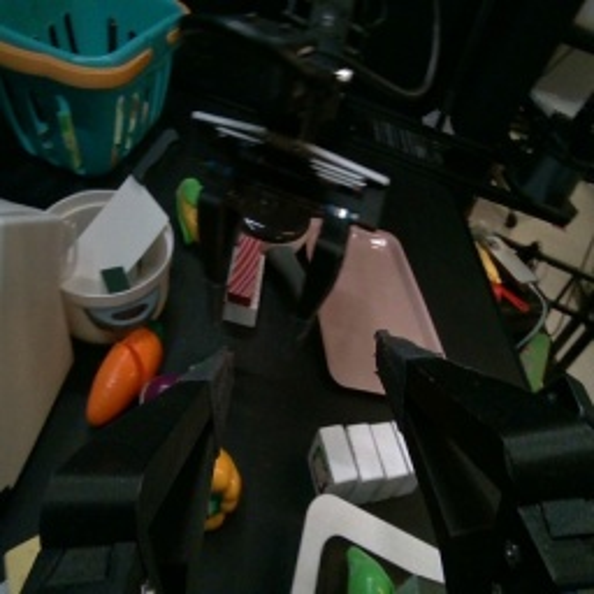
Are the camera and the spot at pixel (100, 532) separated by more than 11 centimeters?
Nope

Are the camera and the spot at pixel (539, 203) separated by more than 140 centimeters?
Nope

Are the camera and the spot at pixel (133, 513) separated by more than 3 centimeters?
Yep

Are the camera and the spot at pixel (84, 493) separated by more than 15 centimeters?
Nope

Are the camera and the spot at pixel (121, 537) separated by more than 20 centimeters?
Nope

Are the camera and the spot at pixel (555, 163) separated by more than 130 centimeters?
Nope

